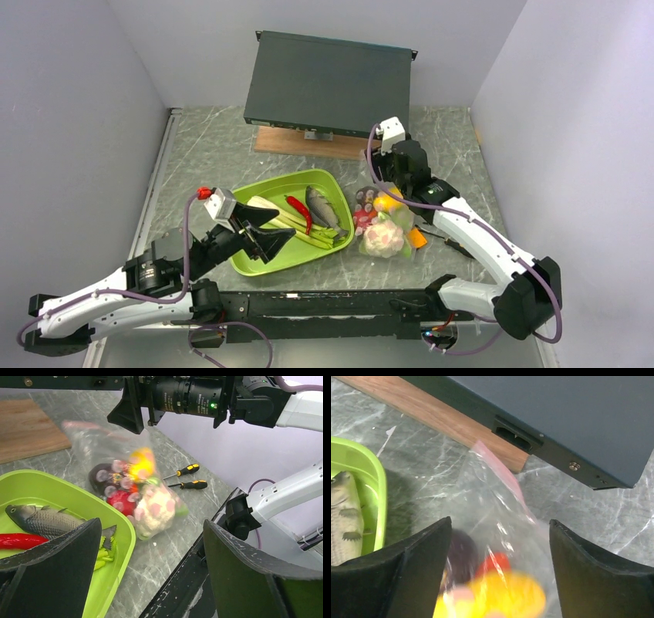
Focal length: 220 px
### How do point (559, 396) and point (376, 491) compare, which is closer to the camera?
Point (559, 396)

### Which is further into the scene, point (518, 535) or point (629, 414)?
Point (518, 535)

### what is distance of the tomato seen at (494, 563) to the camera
34.3 cm

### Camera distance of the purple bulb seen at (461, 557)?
33.8 cm

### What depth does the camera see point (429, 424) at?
38.2 cm

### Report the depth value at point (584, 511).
39.3 cm

